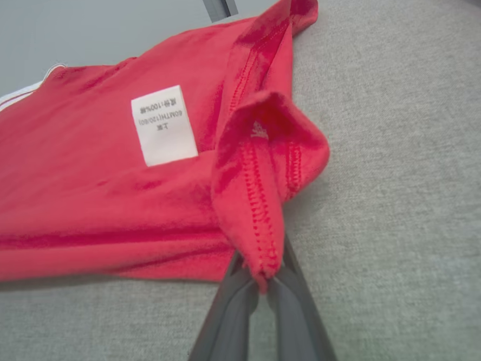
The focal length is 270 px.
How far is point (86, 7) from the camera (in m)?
0.606
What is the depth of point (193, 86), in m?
0.193
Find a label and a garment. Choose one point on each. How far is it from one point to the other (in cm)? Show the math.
Label: pixel (161, 116), depth ≈ 12.8 cm
Garment: pixel (69, 209), depth ≈ 14.4 cm
Gap across the image ≈ 7.1 cm
Depth gap = 14.4 - 12.8 = 1.6 cm
Distance = √(gap across the image² + depth gap²) = √(7.1² + 1.6²) = 7.3 cm
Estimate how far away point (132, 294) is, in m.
0.125
